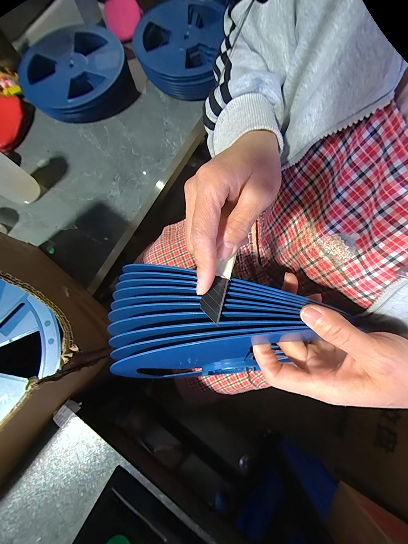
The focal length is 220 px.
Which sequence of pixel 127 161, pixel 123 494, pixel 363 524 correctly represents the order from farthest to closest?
pixel 127 161
pixel 363 524
pixel 123 494

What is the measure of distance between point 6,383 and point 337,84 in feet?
1.805

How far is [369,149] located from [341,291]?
12.9cm

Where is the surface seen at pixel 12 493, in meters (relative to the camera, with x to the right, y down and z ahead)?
(-0.256, 0.295, 0.291)

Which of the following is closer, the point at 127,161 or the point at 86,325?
the point at 86,325

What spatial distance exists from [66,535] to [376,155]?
0.537 m

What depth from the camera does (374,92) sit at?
0.474 ft

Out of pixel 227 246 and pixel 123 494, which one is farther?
pixel 123 494

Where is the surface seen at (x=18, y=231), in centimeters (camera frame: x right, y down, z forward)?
(-53.6, -11.8, 62.9)

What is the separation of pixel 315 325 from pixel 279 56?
0.913 ft

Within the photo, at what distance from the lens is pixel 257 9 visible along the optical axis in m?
0.239

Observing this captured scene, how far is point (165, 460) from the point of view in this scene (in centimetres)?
84.5

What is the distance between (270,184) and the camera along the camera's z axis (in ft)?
0.532

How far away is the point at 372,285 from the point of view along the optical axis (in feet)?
0.640

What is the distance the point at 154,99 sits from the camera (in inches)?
29.46

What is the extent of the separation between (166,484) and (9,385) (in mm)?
778

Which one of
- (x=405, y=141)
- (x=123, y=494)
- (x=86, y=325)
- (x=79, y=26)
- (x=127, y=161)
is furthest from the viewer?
(x=79, y=26)

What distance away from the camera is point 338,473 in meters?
0.721

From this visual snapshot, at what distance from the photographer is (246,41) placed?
24.2cm

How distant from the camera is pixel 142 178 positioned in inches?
25.49

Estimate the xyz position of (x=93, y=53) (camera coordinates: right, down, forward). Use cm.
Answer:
(-35.3, -70.2, 69.9)

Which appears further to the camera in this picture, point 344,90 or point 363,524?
point 363,524

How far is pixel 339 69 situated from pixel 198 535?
1.664ft
